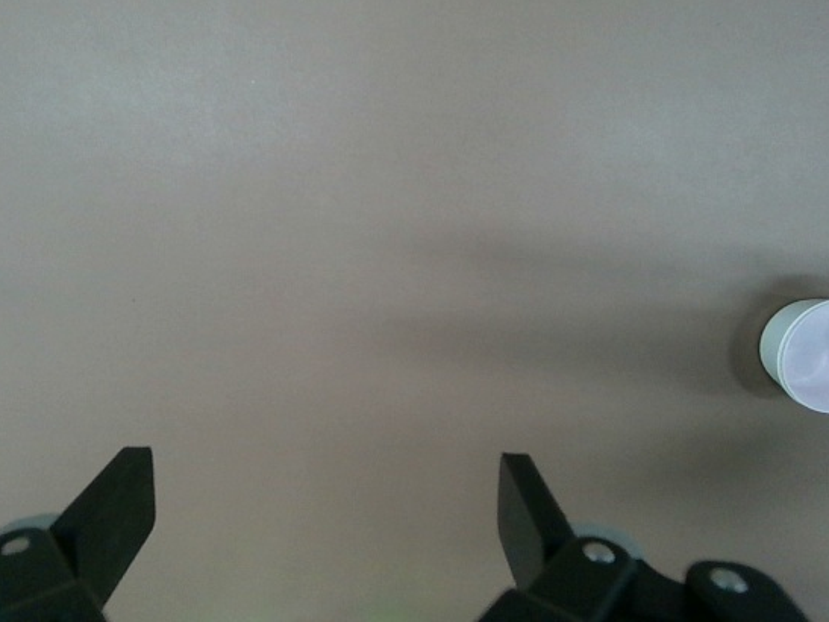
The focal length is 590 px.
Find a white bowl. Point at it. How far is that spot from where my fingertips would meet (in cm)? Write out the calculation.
Where the fingertips would meet: at (327, 486), depth ≈ 16.4 cm
White bowl: at (802, 342), depth ≈ 58.0 cm
Forward = object depth - fingertip depth = 58.0 - 16.4 = 41.6 cm
Right of the fingertips ≈ 44.8 cm
Down from the fingertips ≈ 1.5 cm
Distance = sqrt(forward^2 + right^2 + down^2) = sqrt(41.6^2 + 44.8^2 + 1.5^2) = 61.2 cm
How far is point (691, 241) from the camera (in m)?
0.617
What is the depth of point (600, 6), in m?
0.580
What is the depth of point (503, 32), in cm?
58.2
